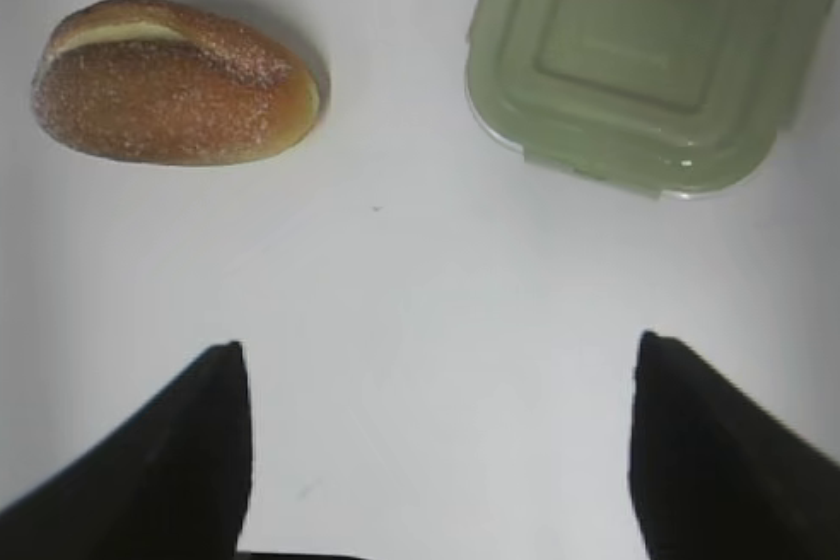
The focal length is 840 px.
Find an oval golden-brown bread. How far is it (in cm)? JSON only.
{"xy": [180, 81], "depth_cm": 30.3}
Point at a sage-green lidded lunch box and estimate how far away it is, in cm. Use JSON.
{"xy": [665, 9], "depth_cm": 25.9}
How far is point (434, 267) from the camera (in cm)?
33.8
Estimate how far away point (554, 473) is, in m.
0.326
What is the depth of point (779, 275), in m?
0.306
